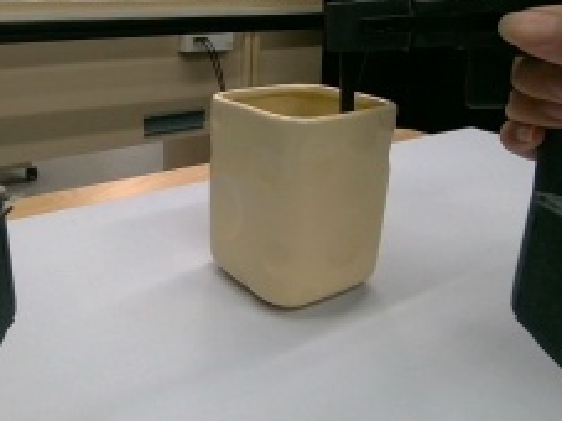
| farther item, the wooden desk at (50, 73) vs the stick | the wooden desk |
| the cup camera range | 267 mm |
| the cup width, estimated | 97 mm |
